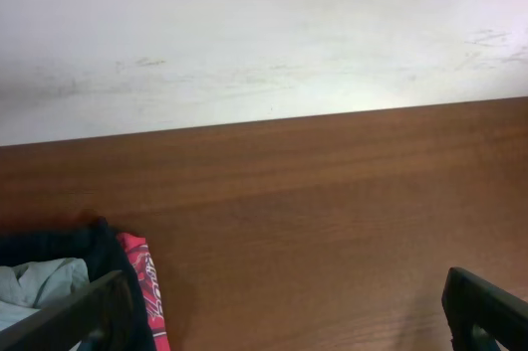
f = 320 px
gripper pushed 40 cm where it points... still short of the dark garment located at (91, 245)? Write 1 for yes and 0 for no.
0

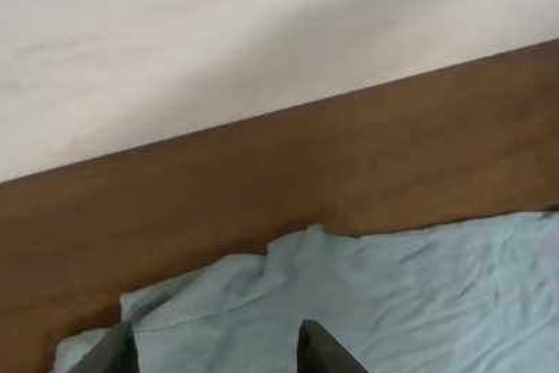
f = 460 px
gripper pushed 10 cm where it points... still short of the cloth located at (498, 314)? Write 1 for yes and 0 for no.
1

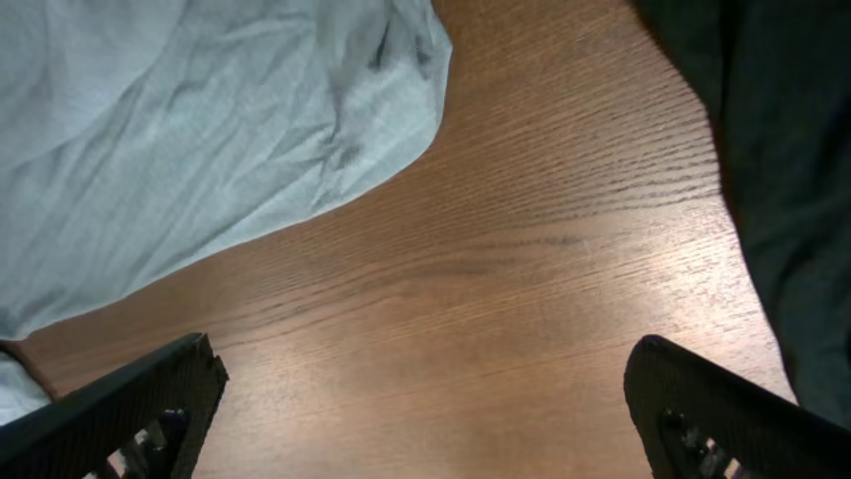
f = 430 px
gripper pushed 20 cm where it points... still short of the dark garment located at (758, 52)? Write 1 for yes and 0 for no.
0

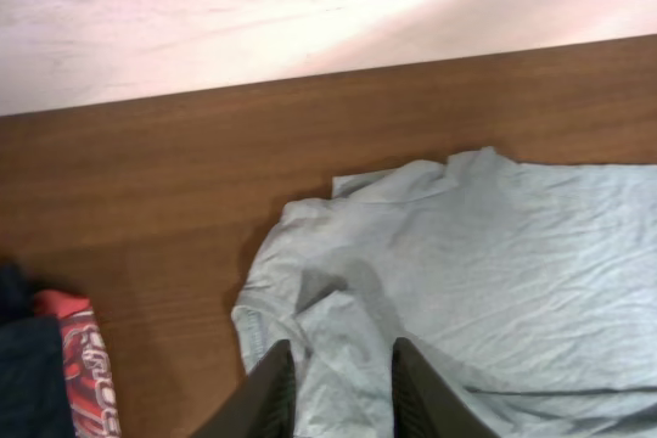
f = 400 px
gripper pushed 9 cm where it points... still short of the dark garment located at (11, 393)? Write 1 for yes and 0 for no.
1

